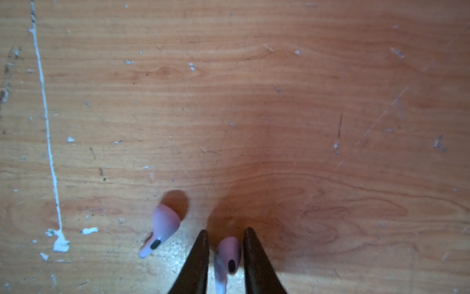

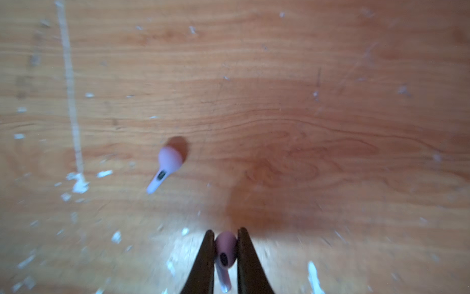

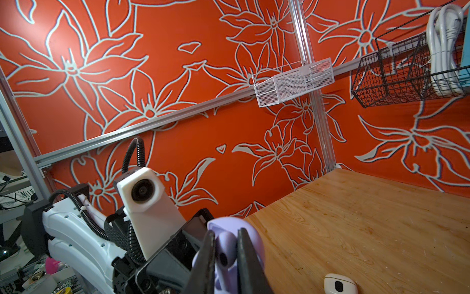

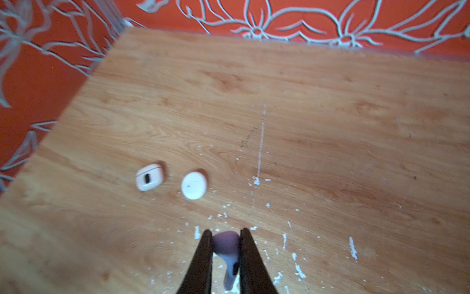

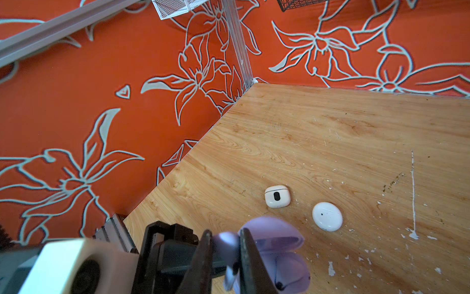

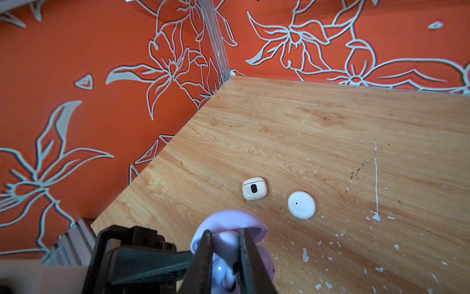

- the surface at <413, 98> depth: 0.450 m
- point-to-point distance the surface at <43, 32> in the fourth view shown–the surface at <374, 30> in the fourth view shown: 0.843 m
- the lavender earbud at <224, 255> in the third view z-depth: 0.090 m
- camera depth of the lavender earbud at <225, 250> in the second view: 0.087 m
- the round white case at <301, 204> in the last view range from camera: 0.335 m
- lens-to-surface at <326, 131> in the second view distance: 0.111 m
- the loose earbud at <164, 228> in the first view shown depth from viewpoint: 0.088 m
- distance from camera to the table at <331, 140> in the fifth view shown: 0.458 m
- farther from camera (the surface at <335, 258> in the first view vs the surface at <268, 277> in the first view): the surface at <335, 258> in the first view
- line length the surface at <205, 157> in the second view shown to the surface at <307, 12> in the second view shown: 0.108 m
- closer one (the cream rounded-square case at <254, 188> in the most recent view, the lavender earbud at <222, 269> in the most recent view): the lavender earbud
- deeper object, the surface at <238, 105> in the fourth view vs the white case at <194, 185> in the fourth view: the surface at <238, 105> in the fourth view
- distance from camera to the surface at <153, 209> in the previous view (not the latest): 0.490 m
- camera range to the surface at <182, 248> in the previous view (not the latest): 0.134 m
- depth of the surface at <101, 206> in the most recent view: 0.512 m
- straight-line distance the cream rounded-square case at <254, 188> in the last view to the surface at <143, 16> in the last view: 0.543 m
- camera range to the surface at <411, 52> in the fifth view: 0.444 m
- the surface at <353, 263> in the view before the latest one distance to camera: 0.294 m
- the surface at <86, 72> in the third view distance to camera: 0.499 m
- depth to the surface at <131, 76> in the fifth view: 0.461 m
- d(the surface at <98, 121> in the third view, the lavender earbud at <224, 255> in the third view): 0.623 m
